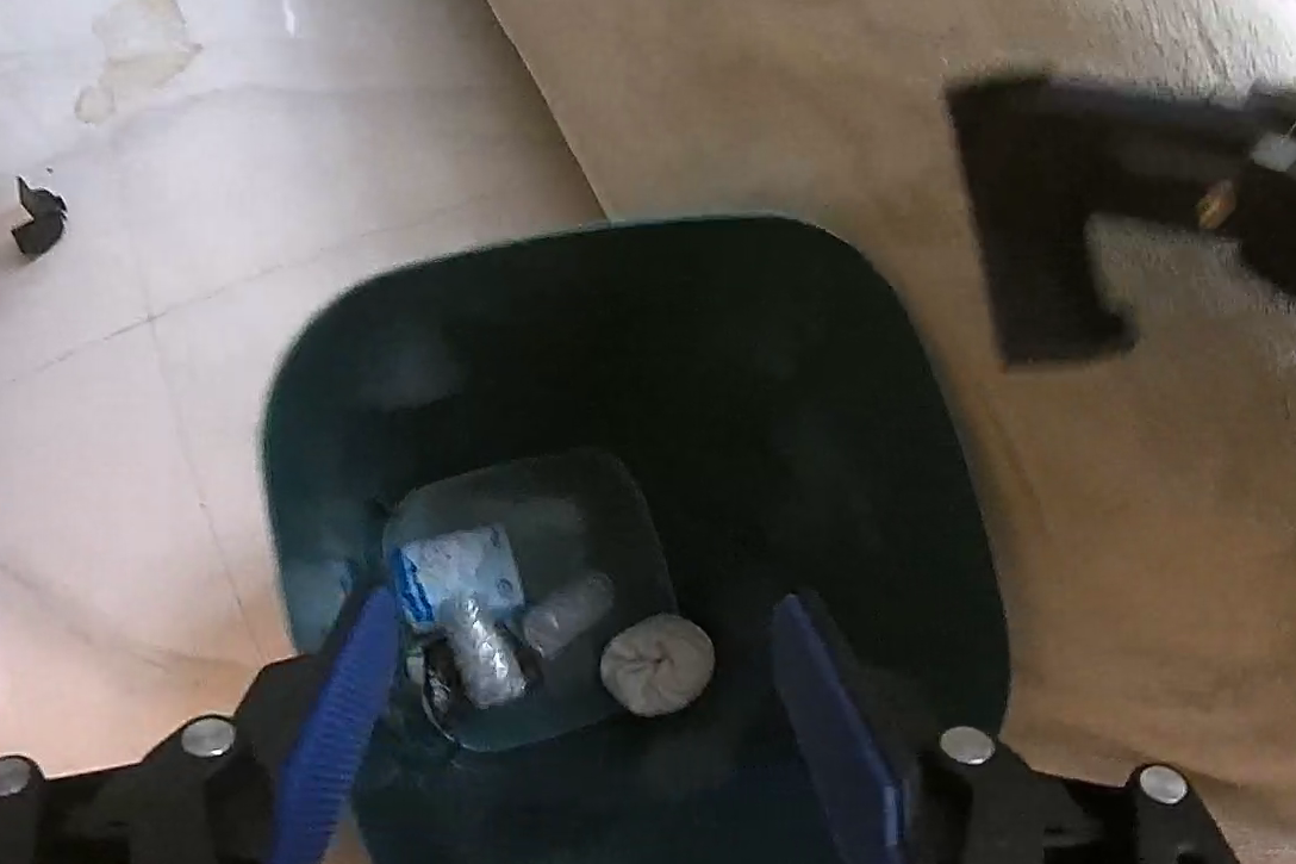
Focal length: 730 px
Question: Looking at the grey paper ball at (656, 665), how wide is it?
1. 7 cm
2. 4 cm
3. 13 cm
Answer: 1.

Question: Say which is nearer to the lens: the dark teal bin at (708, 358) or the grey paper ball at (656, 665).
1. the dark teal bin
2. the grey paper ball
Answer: 1.

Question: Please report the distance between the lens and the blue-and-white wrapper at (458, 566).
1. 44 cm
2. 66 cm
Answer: 1.

